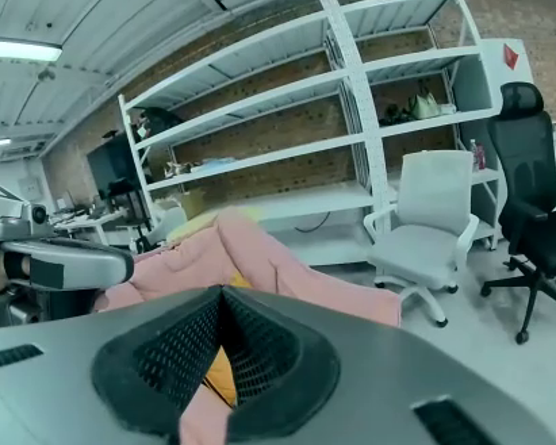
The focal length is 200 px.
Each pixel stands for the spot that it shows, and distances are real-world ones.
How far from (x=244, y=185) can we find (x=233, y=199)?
0.214 metres

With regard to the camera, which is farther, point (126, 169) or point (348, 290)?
point (126, 169)

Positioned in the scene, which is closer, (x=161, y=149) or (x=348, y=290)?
(x=348, y=290)

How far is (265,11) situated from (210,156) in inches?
66.43

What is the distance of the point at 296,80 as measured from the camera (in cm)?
170.2

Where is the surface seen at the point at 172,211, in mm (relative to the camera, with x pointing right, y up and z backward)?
(-895, 76, -1594)

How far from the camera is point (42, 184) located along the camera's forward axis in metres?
3.068

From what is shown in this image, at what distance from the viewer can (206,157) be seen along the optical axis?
2.124 meters

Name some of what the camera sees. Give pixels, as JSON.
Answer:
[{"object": "black office chair", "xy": [543, 214]}, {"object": "white office chair", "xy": [428, 214]}]

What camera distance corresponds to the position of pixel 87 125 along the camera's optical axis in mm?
2276

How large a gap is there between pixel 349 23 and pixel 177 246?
75.21 inches

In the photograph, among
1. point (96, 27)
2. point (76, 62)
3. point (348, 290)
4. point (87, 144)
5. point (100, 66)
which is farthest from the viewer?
point (87, 144)

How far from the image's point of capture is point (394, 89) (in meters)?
1.574

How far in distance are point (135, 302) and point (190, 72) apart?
1611 millimetres

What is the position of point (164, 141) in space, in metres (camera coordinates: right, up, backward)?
(-1.067, 0.770, -1.642)

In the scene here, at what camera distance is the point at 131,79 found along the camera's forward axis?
6.083 feet

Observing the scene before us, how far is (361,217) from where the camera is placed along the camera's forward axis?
2.033 meters

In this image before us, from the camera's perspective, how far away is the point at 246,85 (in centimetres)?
176.6
